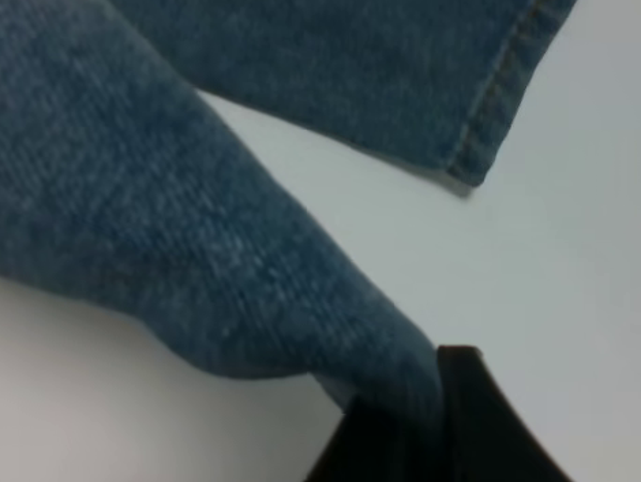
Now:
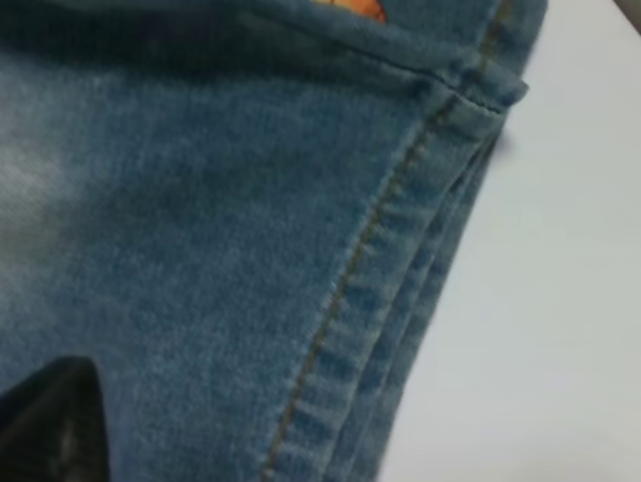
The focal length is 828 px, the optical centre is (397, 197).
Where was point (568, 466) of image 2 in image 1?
[616, 176]
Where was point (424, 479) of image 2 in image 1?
[521, 152]
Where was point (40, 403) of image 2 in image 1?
on the gripper
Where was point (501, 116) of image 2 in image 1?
out of view
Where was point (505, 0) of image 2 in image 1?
out of view
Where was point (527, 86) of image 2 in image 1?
out of view
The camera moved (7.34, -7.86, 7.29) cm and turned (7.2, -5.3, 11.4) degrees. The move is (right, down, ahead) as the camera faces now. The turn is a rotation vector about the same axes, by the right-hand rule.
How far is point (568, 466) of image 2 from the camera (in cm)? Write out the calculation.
Same point in image 1: (616, 176)
Lens distortion: small
With the camera's turn undone = (616, 176) rotated by (-7.2, 5.3, -11.4) degrees = (702, 229)
Shift in y = 229 - 466 = -237 px
Pixels from centre = 229 - 197 = 32 px
Depth = (focal length * move down - pixels from centre * move ahead) / shift = (828 * (-7.86) - 32 * 7.29) / (-237) = (-6508.08 - 233.28) / (-237) = -6741.36 / (-237) = 28.4 cm
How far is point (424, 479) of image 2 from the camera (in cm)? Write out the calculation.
Same point in image 1: (521, 152)
Lens distortion: small
With the camera's turn undone = (521, 152) rotated by (-7.2, 5.3, -11.4) degrees = (599, 224)
Shift in y = 224 - 479 = -255 px
Pixels from centre = 224 - 197 = 27 px
Depth = (focal length * move down - pixels from centre * move ahead) / shift = (828 * (-7.86) - 27 * 7.29) / (-255) = (-6508.08 - 196.83) / (-255) = -6704.91 / (-255) = 26.3 cm
